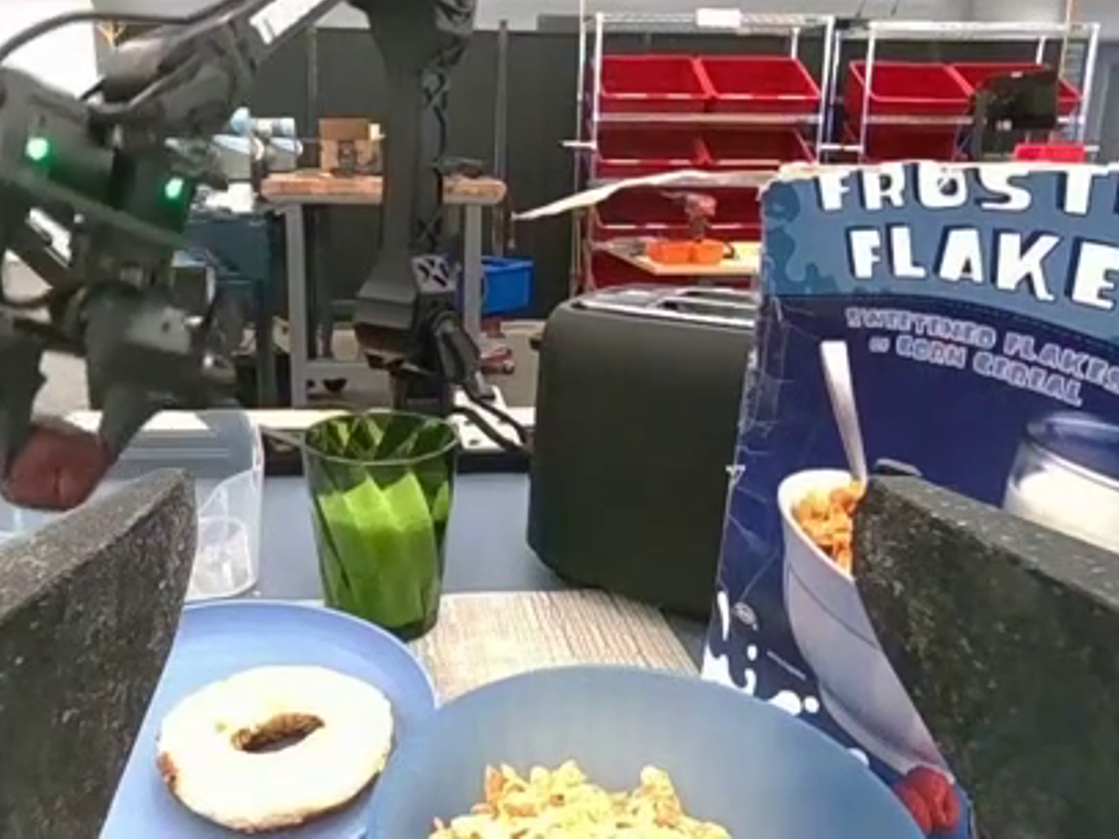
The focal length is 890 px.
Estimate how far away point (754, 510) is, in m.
0.370
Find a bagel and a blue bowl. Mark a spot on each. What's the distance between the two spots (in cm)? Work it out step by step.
Bagel: pixel (257, 788), depth ≈ 33.8 cm
Blue bowl: pixel (765, 779), depth ≈ 32.8 cm
Offset in the image plane ≈ 19.0 cm
Depth offset = 33.8 − 32.8 = 1.0 cm
Straight-line distance = √(offset in the image plane² + depth offset²) = √(19.0² + 1.0²) = 19.0 cm
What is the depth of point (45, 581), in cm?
7.4
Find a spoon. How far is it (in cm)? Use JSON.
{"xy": [831, 353], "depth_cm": 33.1}
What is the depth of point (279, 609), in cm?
45.2
